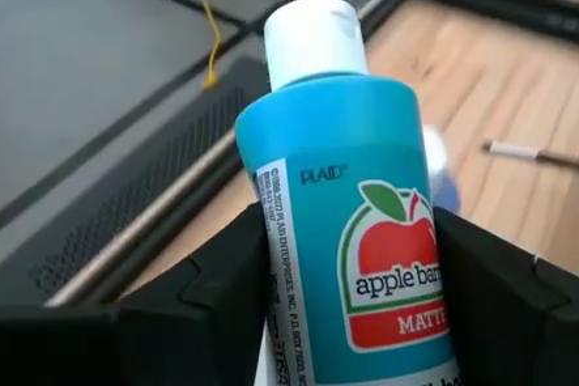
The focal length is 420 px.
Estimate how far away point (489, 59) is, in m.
0.474
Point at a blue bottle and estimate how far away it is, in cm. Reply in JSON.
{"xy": [330, 131], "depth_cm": 8.5}
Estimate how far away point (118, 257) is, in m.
0.313
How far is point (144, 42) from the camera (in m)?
1.959
